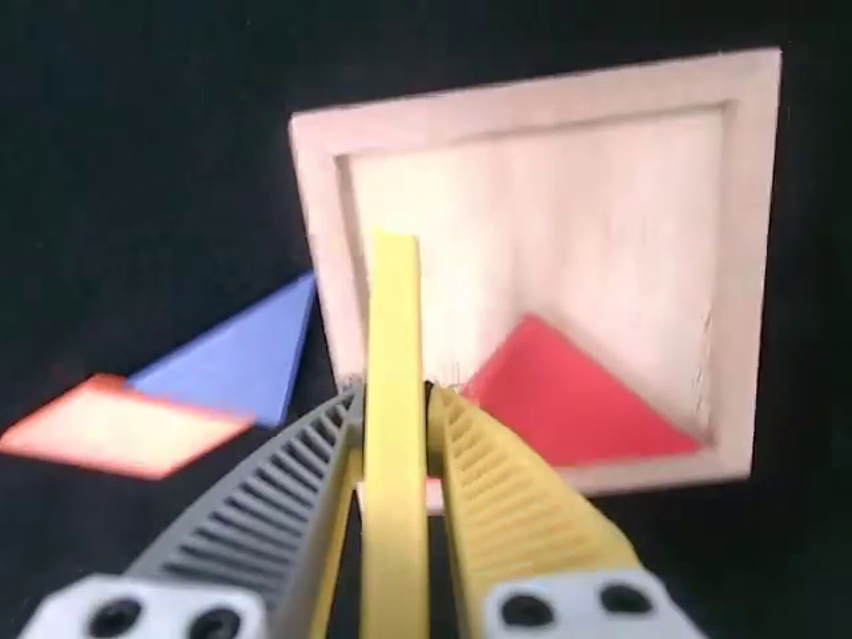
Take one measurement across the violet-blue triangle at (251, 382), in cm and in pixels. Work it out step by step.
Physical size ≈ 3.4 cm
Edge pixels: (218, 325), (276, 424)
Apparent size = √((276 - 218)² + (424 - 325)²) = 115 px
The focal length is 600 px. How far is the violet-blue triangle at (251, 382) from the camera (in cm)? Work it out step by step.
Depth = focal length · physical size / apparent size = 600 · 3.4 / 115 = 17.7 cm
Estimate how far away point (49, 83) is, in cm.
15.3
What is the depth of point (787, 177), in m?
0.158
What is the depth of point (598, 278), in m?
0.167
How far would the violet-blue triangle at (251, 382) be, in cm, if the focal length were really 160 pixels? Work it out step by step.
Depth = focal length · physical size / apparent size = 160 · 3.4 / 115 = 4.7 cm
